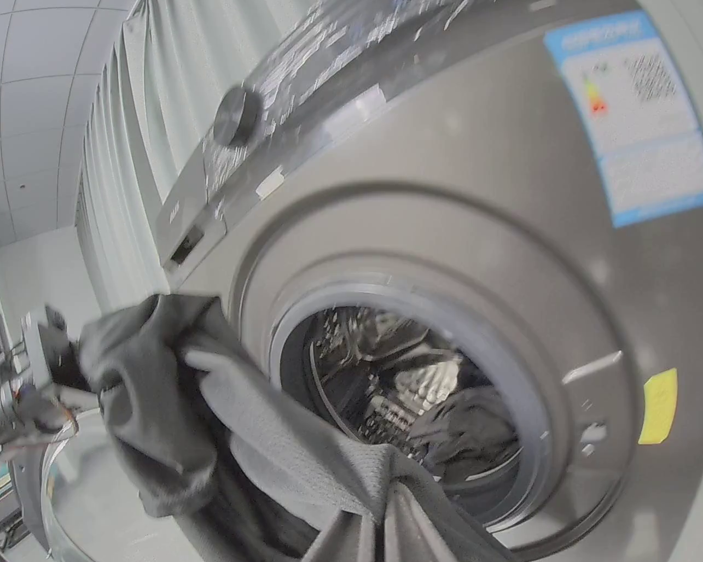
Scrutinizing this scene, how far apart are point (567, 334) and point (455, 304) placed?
0.078 metres

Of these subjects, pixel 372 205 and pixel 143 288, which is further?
pixel 143 288

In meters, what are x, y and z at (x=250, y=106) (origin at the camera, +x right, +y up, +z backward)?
(-0.086, 0.151, -0.224)

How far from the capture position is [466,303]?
0.187 metres

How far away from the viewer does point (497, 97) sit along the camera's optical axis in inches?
5.42

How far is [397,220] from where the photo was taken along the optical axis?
20.2 centimetres

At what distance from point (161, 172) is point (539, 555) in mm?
1720

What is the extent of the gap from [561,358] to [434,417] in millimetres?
301

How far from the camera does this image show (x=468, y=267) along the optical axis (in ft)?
0.596

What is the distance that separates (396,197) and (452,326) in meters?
0.098

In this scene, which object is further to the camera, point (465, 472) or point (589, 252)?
point (465, 472)

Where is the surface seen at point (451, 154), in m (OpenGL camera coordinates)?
(0.058, 0.078, -0.162)

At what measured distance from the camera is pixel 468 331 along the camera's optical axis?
0.610 ft

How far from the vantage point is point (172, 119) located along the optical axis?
3.746ft

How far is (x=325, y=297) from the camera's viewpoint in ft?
0.827

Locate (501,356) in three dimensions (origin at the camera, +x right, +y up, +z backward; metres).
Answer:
(0.104, -0.050, -0.175)

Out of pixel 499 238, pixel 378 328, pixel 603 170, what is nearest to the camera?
pixel 603 170

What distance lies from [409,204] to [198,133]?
1.237m

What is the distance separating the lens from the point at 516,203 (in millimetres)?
149

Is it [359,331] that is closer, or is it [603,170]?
[603,170]

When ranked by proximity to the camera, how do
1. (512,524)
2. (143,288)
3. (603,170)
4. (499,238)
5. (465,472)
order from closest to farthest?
(603,170) → (499,238) → (512,524) → (465,472) → (143,288)

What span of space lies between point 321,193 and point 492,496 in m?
0.347

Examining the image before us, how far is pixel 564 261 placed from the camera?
0.140 metres
